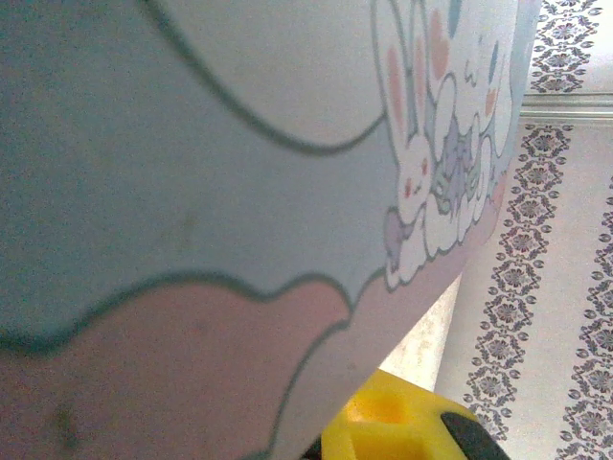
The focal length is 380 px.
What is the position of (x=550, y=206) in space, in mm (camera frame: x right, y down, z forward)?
(414, -44, 617)

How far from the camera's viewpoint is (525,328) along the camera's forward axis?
59.1cm

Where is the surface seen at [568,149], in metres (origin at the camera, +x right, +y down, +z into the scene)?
(0.450, -0.139, 0.625)

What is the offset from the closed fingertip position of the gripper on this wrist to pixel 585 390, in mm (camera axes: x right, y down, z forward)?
(411, 193, 444)

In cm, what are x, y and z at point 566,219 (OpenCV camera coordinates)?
(43.0, -2.1, 60.2)

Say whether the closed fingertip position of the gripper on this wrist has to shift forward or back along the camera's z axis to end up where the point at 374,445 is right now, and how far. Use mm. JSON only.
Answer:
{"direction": "back", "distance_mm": 35}

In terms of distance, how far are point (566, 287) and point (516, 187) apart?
0.594 ft

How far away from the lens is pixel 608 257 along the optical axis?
0.564 meters

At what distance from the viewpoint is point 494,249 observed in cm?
64.0

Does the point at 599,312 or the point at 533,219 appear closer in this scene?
the point at 599,312

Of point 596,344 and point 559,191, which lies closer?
point 596,344

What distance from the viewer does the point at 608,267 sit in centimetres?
56.0

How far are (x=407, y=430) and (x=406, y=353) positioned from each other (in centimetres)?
34.2

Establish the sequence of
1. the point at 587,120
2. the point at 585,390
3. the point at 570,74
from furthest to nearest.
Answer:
1. the point at 587,120
2. the point at 570,74
3. the point at 585,390

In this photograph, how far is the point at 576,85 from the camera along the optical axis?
0.593 metres

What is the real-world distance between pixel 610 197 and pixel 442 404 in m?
0.695

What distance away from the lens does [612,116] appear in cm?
59.6

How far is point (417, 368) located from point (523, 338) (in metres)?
0.264

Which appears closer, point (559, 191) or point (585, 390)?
point (585, 390)

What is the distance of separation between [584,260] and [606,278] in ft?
0.122

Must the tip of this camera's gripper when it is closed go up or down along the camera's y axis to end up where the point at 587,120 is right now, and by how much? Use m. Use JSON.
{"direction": "up", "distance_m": 0.221}

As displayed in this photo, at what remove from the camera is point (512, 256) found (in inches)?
24.62

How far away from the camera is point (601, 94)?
23.46 inches

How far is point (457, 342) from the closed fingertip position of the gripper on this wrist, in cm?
61.7

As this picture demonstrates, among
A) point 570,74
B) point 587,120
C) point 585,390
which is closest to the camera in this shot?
point 585,390

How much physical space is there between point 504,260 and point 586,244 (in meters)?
0.118

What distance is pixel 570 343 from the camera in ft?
1.835
